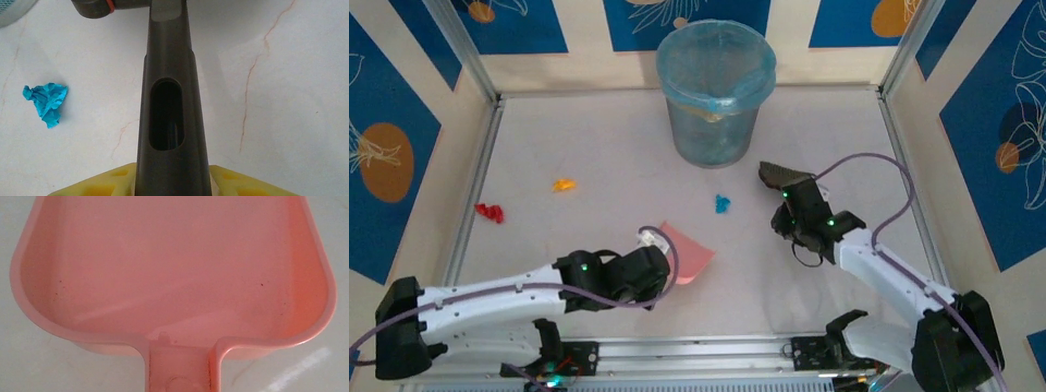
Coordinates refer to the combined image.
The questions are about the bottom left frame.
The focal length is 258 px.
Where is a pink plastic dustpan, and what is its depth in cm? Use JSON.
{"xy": [171, 266], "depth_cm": 14.1}
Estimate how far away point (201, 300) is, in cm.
13.7
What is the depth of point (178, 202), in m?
0.153
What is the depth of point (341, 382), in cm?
20.3
